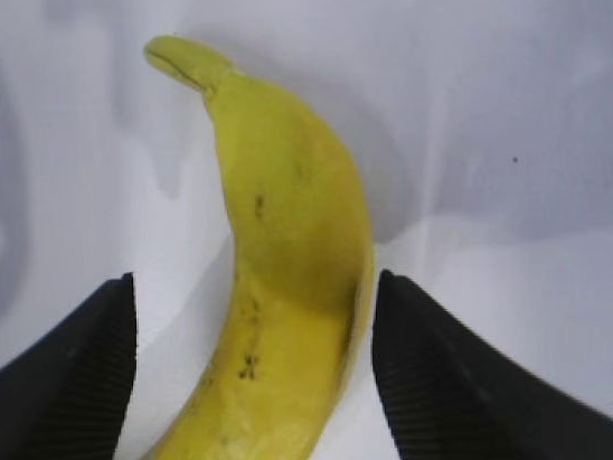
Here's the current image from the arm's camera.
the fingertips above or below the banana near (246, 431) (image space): Above.
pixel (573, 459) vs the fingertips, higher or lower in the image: Lower.
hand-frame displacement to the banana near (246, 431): 2 millimetres to the left; 26 millimetres down; 8 millimetres back.
